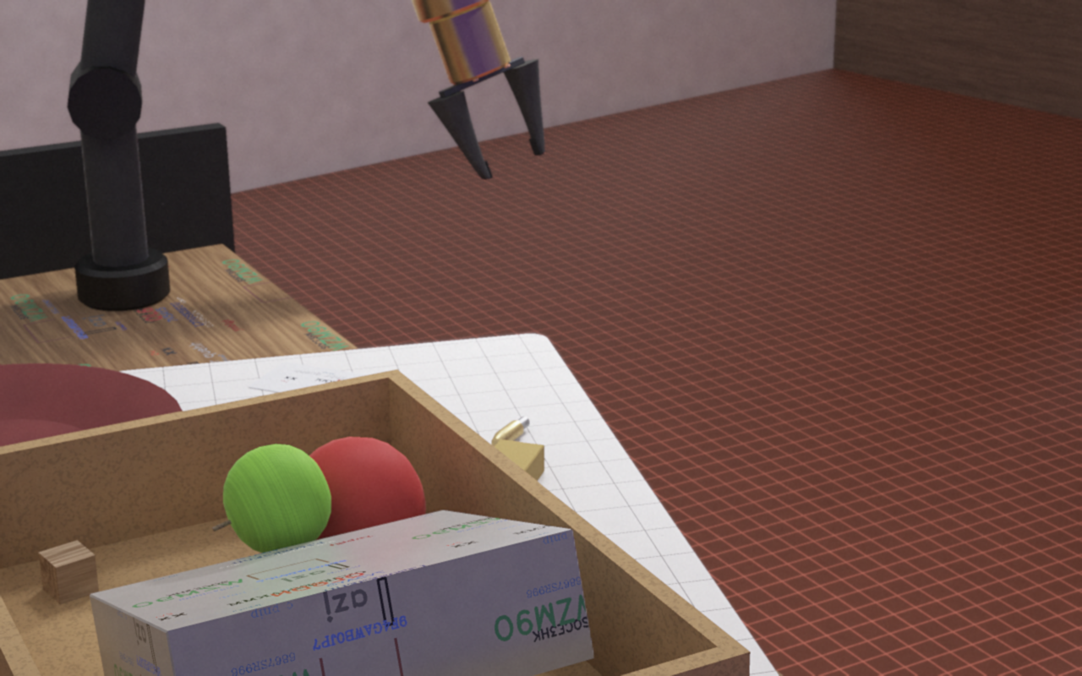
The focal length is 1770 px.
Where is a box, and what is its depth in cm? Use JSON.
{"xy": [362, 607], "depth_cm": 78.8}
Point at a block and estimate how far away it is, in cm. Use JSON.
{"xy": [68, 572], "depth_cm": 99.6}
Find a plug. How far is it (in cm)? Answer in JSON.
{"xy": [510, 430], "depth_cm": 120.4}
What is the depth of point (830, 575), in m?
2.343
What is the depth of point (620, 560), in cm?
88.9
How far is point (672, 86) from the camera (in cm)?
490.8
